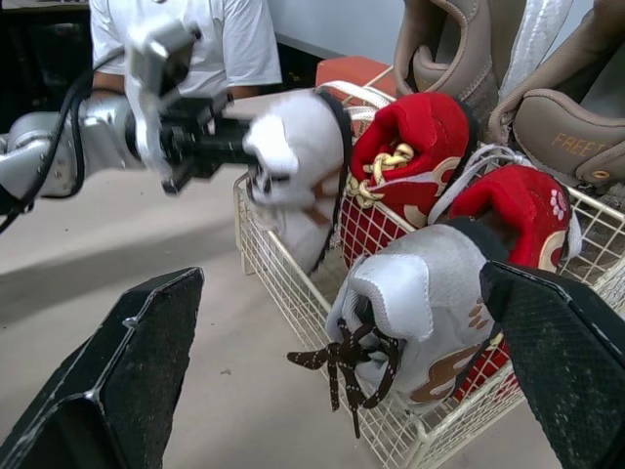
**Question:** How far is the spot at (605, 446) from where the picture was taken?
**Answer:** 2.4 inches

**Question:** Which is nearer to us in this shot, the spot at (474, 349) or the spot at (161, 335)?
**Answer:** the spot at (161, 335)

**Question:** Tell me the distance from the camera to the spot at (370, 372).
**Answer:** 6.8 inches

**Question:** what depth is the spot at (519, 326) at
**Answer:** 3.4 inches

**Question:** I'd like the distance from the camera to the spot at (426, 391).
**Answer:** 7.0 inches

